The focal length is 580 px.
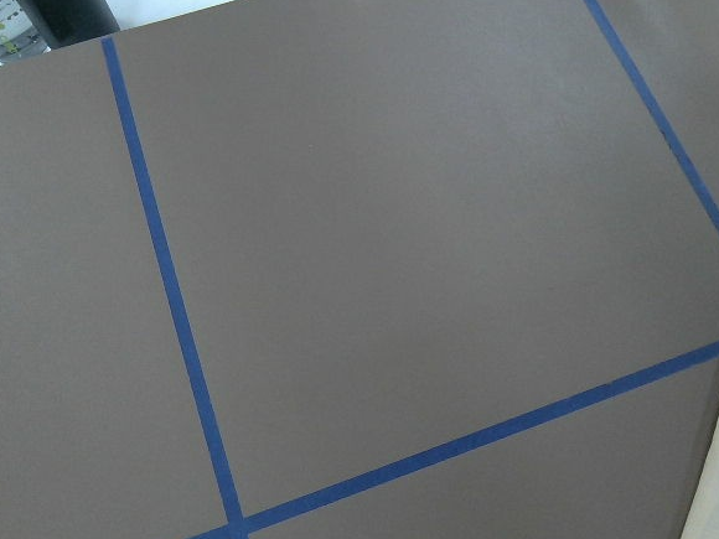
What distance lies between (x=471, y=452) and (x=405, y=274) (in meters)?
0.13

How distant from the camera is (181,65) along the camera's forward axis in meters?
0.47

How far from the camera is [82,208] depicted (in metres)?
0.43

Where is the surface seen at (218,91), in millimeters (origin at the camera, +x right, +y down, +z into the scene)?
(-114, -144, 466)

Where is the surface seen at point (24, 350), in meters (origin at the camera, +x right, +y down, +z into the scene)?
(-0.235, 0.057, 0.399)

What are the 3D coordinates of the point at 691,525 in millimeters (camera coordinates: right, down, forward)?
(211, 164, 368)

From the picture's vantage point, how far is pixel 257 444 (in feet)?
1.26

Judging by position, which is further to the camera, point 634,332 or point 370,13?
point 370,13

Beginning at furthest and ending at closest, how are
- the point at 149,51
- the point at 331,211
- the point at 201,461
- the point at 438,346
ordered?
1. the point at 149,51
2. the point at 331,211
3. the point at 438,346
4. the point at 201,461

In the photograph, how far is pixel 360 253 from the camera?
426 mm

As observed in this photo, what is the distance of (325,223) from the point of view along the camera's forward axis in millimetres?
433

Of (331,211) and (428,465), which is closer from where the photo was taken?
(428,465)

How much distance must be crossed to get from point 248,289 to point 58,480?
0.578 ft

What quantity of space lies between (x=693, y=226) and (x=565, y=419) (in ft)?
0.59

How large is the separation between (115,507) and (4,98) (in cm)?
33.2

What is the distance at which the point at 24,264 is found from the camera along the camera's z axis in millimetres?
418

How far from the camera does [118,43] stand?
477 mm

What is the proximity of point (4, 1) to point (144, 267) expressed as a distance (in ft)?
1.03

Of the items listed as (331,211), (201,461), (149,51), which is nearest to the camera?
(201,461)

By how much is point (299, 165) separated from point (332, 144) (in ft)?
0.10

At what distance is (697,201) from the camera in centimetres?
44.5

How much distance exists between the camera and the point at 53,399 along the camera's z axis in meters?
0.39

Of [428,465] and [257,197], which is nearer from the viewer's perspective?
[428,465]
